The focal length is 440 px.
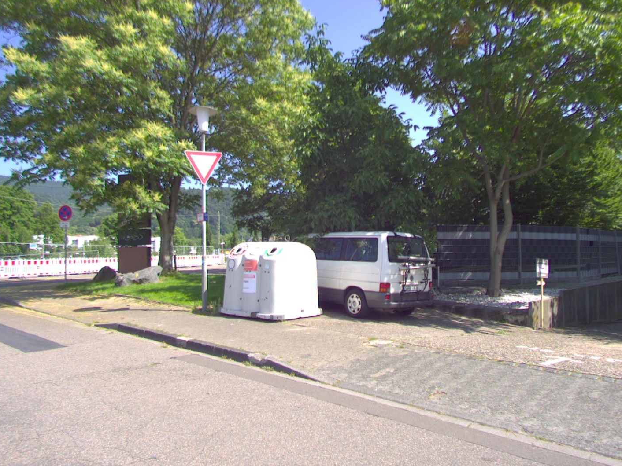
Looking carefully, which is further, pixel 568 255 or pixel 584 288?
pixel 568 255

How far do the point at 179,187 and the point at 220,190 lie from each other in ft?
5.91

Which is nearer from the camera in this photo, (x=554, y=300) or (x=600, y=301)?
(x=554, y=300)

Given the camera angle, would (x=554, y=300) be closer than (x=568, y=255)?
Yes

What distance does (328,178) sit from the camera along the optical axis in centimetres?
1235

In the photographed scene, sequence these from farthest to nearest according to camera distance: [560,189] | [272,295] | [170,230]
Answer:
[560,189]
[170,230]
[272,295]

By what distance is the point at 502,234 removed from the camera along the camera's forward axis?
11678 mm

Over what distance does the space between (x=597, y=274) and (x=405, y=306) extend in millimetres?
10559

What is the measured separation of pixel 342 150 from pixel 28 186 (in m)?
9.01

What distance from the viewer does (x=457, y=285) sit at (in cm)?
1309

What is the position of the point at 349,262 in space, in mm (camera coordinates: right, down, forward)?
(829, 626, 9576)

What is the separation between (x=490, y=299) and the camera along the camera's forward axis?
462 inches

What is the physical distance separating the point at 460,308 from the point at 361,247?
12.3ft

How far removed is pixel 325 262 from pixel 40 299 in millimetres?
9402

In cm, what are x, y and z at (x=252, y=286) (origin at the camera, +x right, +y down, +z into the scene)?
(-117, 103, 872)

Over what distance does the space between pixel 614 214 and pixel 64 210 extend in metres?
30.2

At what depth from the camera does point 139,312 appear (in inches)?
410

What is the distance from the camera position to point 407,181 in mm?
11038

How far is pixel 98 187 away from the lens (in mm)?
12267

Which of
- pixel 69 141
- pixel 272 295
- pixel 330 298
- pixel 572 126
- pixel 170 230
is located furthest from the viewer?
pixel 170 230

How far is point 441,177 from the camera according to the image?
11.3m

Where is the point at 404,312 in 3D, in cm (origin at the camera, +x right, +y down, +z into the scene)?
(204, 169, 960)

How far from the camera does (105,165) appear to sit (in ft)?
43.1
